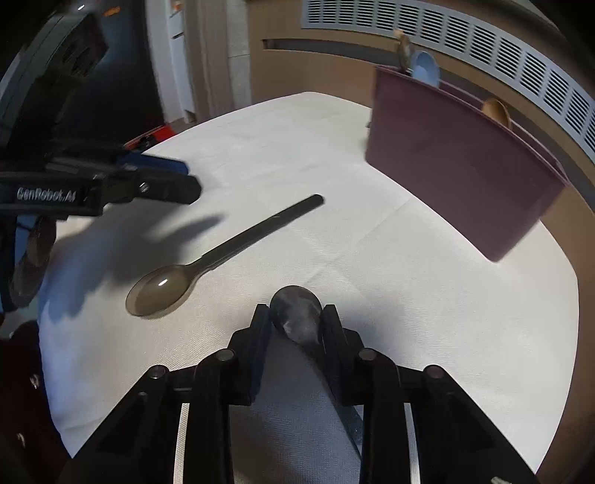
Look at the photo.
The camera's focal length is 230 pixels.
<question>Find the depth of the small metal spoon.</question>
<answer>About 4.4 inches from the camera.</answer>
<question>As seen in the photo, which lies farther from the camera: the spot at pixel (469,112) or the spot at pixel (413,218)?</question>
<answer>Farther: the spot at pixel (413,218)</answer>
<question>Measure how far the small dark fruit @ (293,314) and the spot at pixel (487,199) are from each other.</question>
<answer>I can't answer that: there isn't a small dark fruit in the photo.</answer>
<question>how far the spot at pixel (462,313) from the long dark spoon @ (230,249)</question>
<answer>It comes to 6.5 inches.</answer>
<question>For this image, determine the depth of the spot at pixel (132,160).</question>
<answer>Close to 4.9 inches.</answer>
